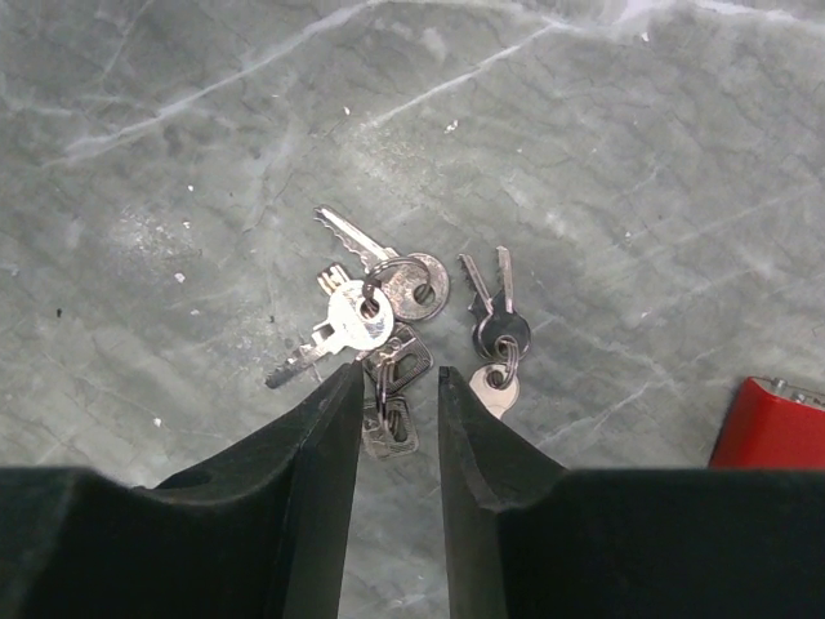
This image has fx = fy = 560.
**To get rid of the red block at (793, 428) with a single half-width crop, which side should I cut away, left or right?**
right

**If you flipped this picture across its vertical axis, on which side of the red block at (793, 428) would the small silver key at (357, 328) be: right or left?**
right

